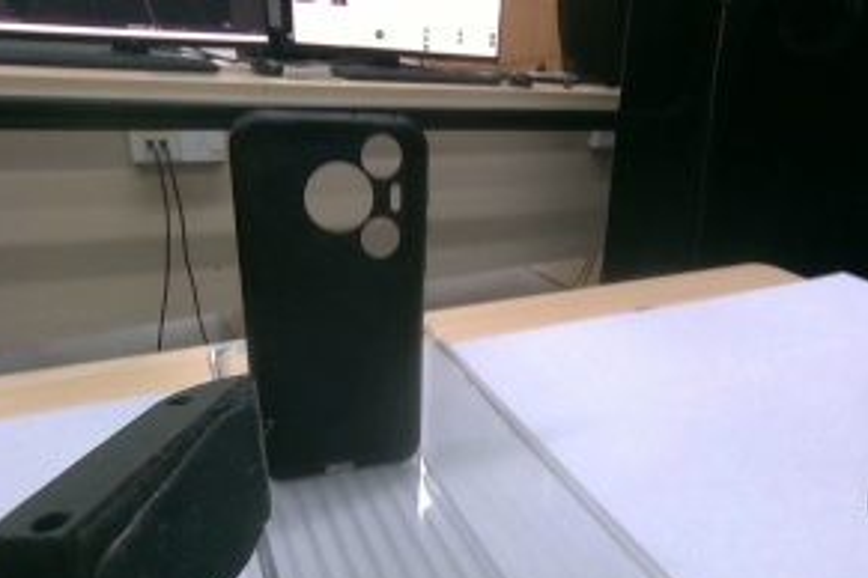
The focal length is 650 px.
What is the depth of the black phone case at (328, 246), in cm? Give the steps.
True size ≈ 16.3 cm
Endpoints: (328, 114), (328, 469)
Apparent size = 469 - 114 = 355 px
Distance from the camera = focal length · true size / apparent size = 650 · 16.3 / 355 = 29.8 cm
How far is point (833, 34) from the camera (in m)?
1.314
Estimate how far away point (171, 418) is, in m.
0.078
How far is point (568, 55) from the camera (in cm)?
213.6
